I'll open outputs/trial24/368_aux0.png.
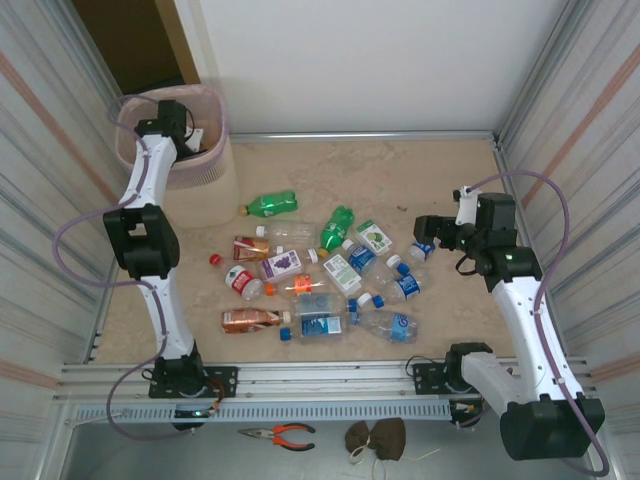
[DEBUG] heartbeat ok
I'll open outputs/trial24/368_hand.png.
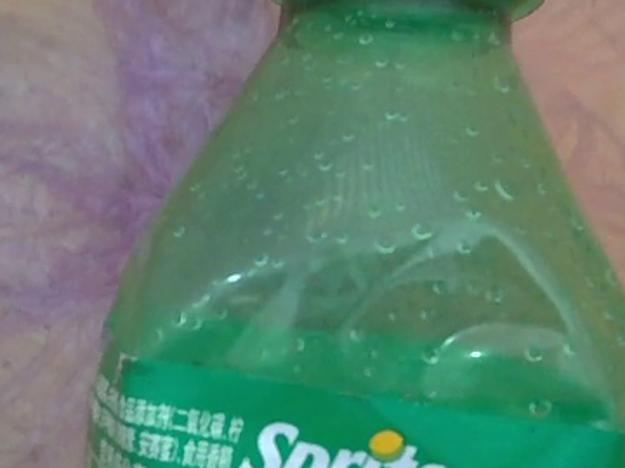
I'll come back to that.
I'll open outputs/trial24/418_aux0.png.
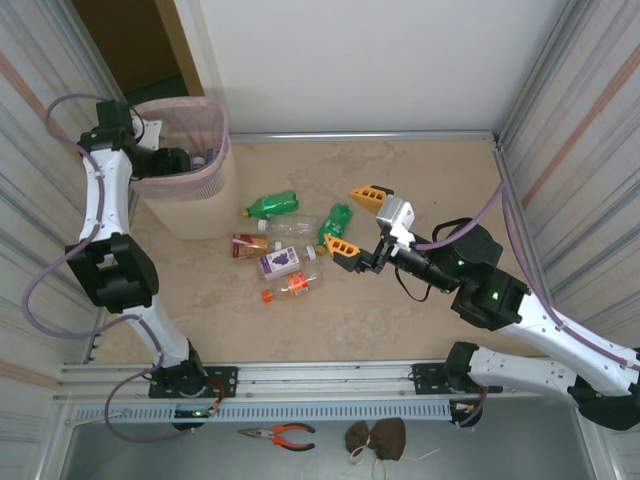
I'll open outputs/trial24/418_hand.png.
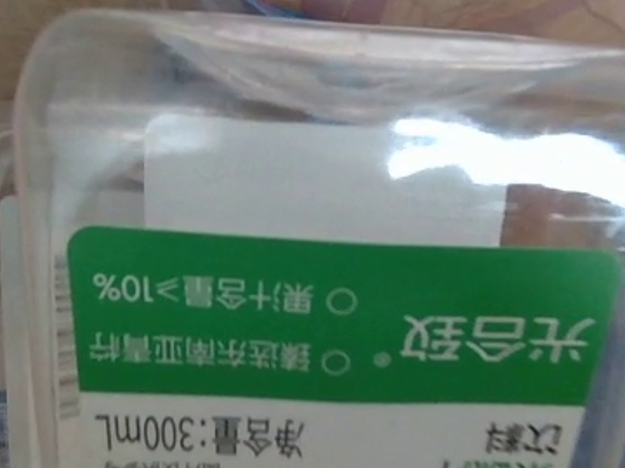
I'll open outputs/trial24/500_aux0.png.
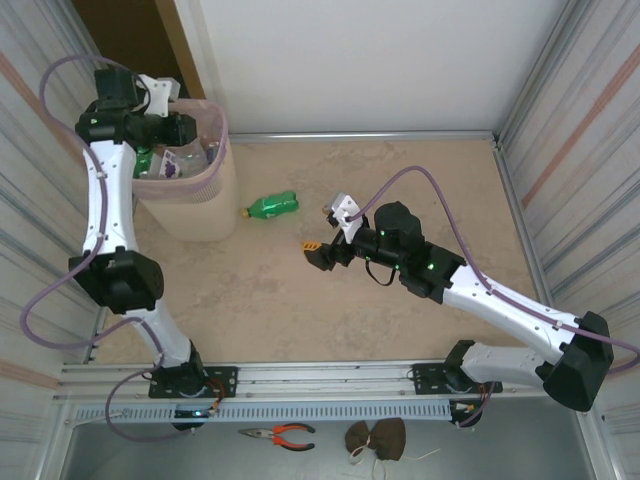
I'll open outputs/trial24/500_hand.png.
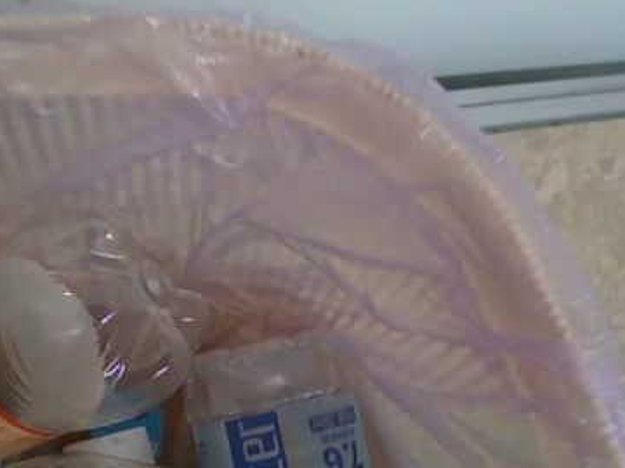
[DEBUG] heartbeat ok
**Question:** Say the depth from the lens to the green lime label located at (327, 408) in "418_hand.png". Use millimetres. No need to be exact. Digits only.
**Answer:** 68

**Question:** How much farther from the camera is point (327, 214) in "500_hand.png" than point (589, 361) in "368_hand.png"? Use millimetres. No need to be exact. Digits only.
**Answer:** 123

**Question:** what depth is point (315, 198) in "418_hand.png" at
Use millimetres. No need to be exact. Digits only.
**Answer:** 65

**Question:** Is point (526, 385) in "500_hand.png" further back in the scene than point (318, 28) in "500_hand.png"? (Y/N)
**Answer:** N

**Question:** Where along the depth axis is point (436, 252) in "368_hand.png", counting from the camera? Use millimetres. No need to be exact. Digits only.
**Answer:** 60

